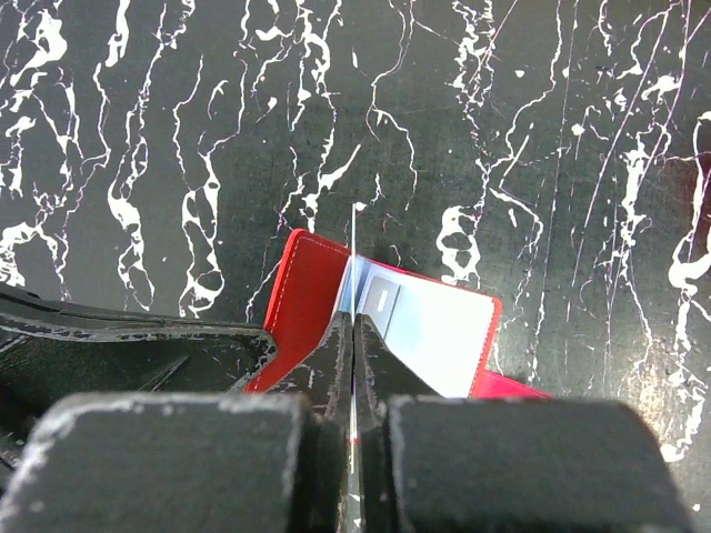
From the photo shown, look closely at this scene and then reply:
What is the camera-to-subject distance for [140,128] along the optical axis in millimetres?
291

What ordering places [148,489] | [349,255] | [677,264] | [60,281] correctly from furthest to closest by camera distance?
[60,281]
[677,264]
[349,255]
[148,489]

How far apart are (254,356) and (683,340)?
0.760 ft

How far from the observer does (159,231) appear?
0.928 ft

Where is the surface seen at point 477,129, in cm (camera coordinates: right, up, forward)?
(7.1, 8.6, 26.3)

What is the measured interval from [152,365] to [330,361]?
0.078 m

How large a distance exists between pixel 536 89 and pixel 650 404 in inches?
7.60

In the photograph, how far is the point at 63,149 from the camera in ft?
0.973

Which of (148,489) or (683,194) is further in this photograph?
(683,194)

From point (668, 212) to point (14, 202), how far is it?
418mm

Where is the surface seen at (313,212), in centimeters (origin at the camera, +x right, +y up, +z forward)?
(-2.9, 3.6, 27.1)

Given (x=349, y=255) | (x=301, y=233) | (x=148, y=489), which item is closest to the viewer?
(x=148, y=489)

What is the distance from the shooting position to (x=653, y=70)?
0.253 meters

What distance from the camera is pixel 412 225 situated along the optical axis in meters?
0.263

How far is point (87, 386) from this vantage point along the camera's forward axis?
5.24 inches

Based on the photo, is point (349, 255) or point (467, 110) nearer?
point (349, 255)

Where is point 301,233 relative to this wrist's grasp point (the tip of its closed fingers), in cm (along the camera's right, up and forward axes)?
(-2.3, 3.5, 3.4)

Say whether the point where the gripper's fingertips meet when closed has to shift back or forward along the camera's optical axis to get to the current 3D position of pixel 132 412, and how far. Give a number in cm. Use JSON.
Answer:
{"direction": "back", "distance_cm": 11.5}

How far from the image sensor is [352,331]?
0.412ft

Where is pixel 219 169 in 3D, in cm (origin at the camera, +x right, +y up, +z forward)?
(-9.1, 6.6, 28.1)

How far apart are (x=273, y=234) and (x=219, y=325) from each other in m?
0.118

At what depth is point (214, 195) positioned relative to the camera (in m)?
0.280

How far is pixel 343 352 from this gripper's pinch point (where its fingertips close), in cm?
4.3

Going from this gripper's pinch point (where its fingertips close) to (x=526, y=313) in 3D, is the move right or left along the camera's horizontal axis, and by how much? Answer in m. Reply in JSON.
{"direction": "right", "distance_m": 0.098}

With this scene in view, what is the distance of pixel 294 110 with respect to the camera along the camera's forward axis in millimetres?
278

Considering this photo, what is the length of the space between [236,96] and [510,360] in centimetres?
23.9
